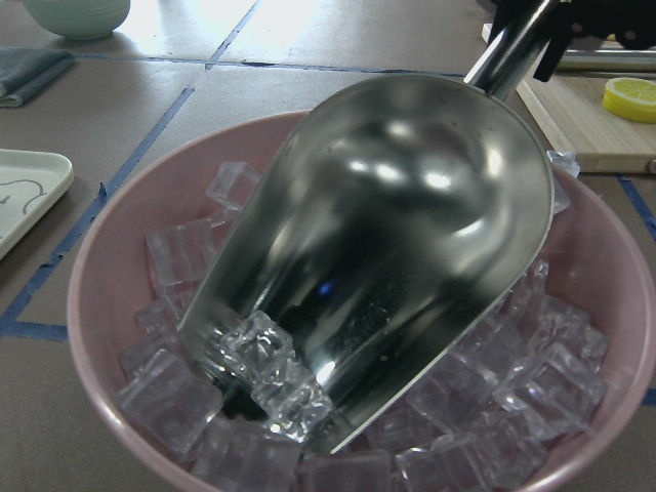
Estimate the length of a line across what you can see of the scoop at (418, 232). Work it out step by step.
Real span ~ 10.3 cm
Edges: (305, 118), (490, 305)
Span in pixels = sqrt((490 - 305)**2 + (305 - 118)**2) = 263 px
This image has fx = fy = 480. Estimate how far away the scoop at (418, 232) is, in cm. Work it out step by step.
Depth = focal length * real span / span in pixels = 480 * 10.3 / 263 = 18.8 cm
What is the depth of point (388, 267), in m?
0.17
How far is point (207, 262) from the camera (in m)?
0.21
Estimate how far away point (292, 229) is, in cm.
18.0
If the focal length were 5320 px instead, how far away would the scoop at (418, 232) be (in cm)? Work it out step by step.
Depth = focal length * real span / span in pixels = 5320 * 10.3 / 263 = 208.3 cm
